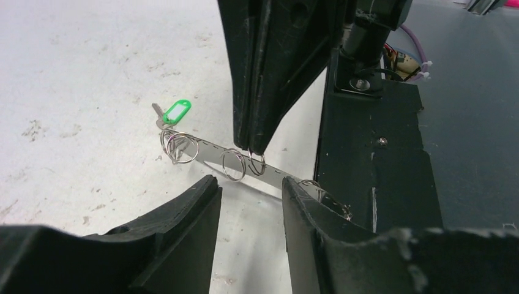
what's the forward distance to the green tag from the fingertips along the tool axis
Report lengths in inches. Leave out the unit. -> 7.3
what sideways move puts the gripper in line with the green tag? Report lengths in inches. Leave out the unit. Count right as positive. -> -4.1
